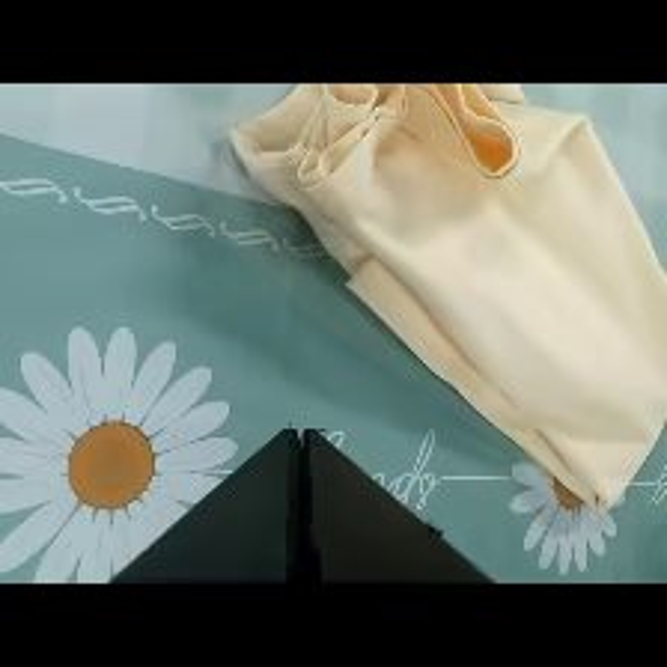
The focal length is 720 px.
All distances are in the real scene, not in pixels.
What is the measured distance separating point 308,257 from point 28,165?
0.140 m

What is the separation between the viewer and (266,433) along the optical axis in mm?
354

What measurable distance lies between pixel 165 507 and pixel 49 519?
0.051 m

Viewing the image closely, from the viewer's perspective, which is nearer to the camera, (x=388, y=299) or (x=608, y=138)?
(x=388, y=299)

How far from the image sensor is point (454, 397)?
1.394 ft

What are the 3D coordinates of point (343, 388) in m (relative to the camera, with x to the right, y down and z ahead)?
(0.017, 0.023, 0.381)

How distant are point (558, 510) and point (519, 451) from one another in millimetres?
57

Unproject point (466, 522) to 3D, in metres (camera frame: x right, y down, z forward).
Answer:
(0.093, 0.107, 0.429)

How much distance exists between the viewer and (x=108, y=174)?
1.030 feet

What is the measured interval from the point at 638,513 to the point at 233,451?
34.1 centimetres

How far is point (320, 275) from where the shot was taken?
374 millimetres

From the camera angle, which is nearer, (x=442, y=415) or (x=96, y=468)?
(x=96, y=468)

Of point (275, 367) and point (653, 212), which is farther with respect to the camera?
point (653, 212)

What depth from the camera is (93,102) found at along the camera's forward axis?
0.311 metres

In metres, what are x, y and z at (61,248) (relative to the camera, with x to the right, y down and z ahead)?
(-0.106, -0.041, 0.302)

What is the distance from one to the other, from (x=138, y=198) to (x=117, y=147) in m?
0.023

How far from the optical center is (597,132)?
19.76 inches

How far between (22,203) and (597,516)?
0.418 meters

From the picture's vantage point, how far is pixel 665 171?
1.796 ft

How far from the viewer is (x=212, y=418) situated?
339 millimetres

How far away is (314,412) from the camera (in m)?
0.370
